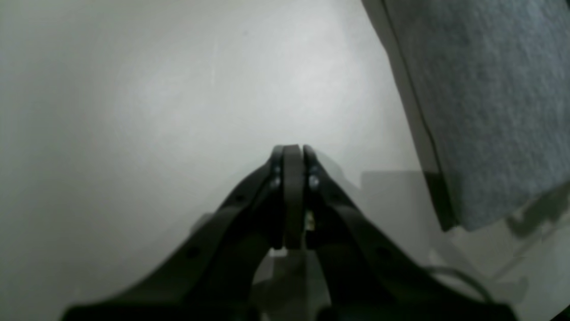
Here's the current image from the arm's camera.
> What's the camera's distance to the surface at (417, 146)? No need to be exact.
12 centimeters
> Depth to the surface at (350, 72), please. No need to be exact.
12 centimeters
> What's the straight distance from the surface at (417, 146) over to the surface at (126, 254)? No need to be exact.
17 centimeters
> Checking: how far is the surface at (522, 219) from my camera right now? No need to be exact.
12 centimeters
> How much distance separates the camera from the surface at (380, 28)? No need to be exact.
12 centimeters
